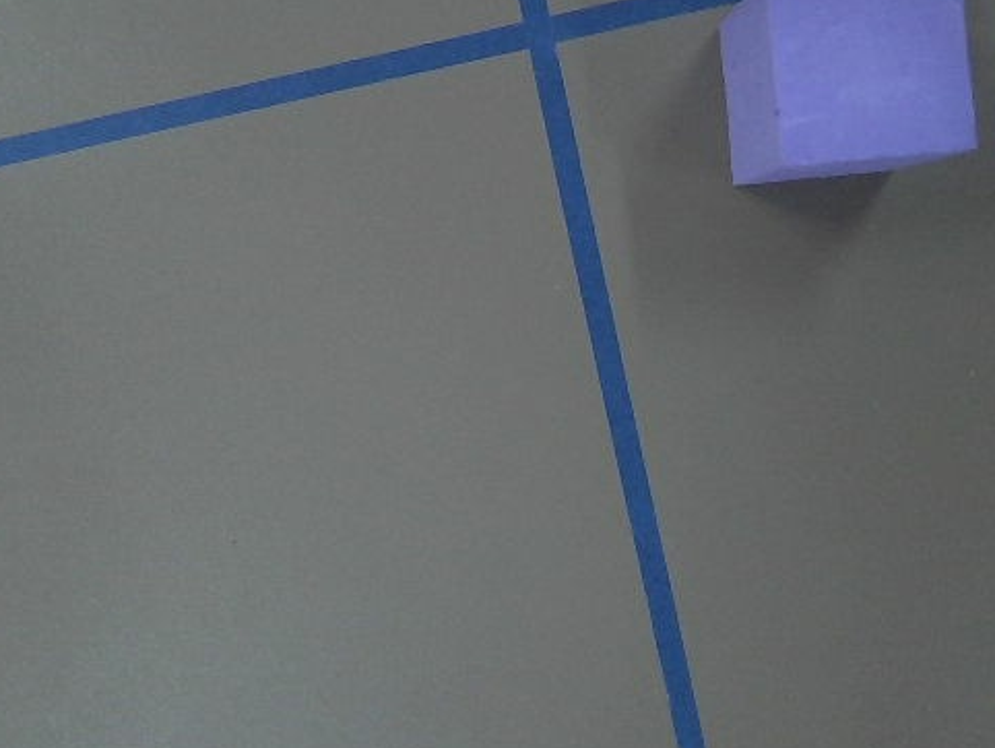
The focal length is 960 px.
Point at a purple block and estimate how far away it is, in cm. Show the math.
Location: (851, 71)
Edge pixels: (725, 82), (971, 58)
Apparent span = √((971 - 725)² + (82 - 58)²) = 247 px
Real span ≈ 8.1 cm
Distance = focal length × real span / apparent span = 960 × 8.1 / 247 = 31.5 cm
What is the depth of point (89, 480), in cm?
37.3
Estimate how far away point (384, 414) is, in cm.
36.8
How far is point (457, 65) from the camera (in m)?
0.360
